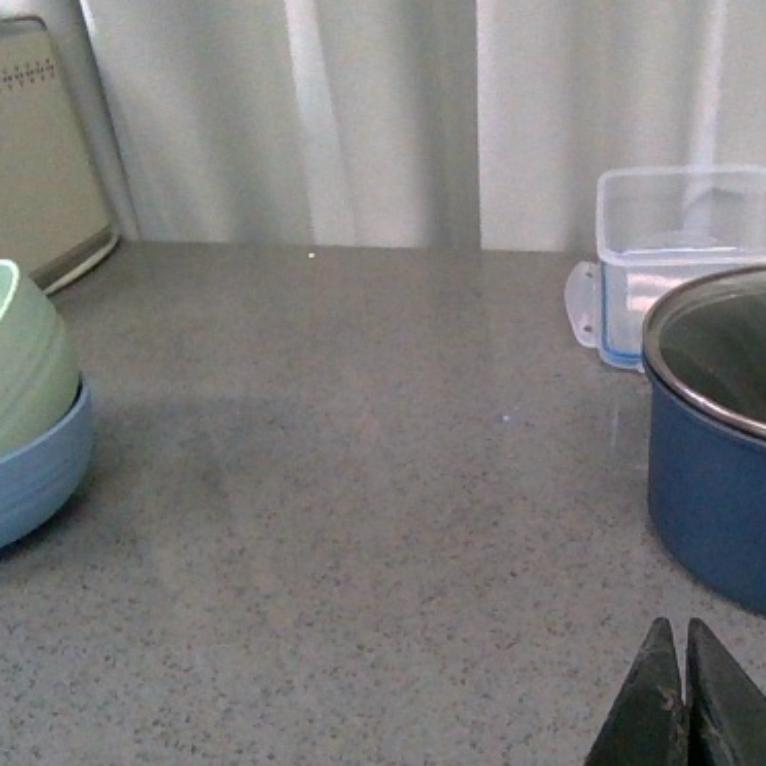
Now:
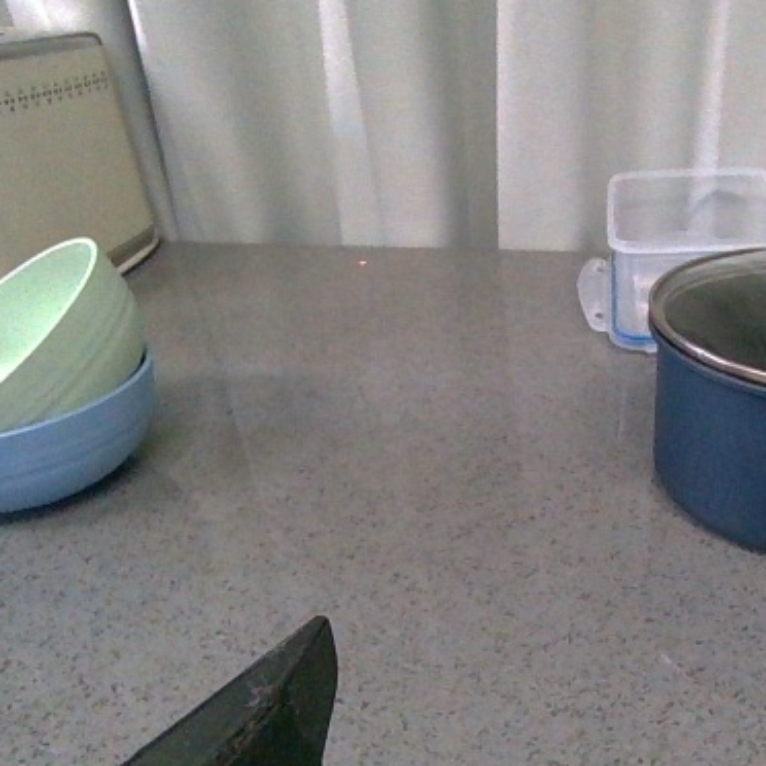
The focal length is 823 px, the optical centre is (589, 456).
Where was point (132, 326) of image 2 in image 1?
[64, 356]
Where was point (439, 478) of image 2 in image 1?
[411, 525]
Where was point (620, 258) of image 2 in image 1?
[611, 268]
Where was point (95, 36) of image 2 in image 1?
[39, 20]
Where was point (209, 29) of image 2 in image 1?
[164, 13]
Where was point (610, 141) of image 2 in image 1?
[599, 134]
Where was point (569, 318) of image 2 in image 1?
[555, 330]
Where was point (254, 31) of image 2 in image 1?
[214, 16]
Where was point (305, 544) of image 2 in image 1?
[259, 608]
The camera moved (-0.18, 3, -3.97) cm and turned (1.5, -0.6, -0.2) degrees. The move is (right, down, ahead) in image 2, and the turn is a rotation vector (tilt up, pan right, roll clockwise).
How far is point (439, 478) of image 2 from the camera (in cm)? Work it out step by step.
Same point in image 1: (411, 525)
Lens distortion: small
With the camera's turn undone = (411, 525) rotated by (-1.5, 0.6, 0.2) degrees = (419, 546)
Shift in y = 546 - 478 = 68 px
Pixels from centre = 546 - 456 = 90 px
Depth = (focal length * move down - pixels from centre * move ahead) / shift = (823 * 3 - 90 * (-3.97)) / 68 = (2469 - (-357.3)) / 68 = 2826.3 / 68 = 41.6 cm
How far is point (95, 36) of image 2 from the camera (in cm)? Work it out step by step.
Same point in image 1: (39, 20)
Lens distortion: too large to triangulate
Estimated depth: about 66.1 cm
